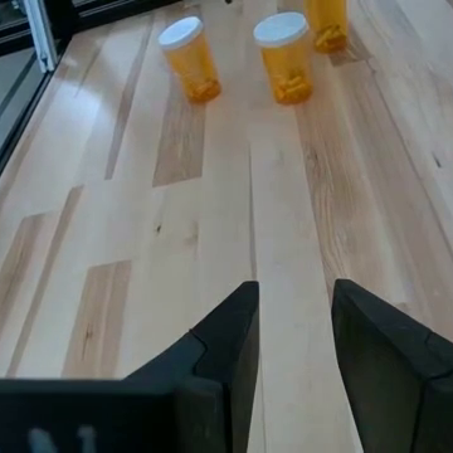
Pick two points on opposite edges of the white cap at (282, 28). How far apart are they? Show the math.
Actual size: about 4.4 cm
Endpoints: (254, 38), (306, 21)
Apparent size = sqrt((306 - 254)^2 + (38 - 21)^2) = 55 px
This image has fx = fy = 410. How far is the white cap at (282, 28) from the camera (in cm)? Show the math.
Depth = focal length * actual size / apparent size = 410 * 4.4 / 55 = 32.8 cm
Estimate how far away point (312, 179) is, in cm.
31.5
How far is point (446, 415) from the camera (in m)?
0.053
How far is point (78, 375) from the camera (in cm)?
26.0
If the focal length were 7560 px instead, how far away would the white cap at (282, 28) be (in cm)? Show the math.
Depth = focal length * actual size / apparent size = 7560 * 4.4 / 55 = 604.8 cm
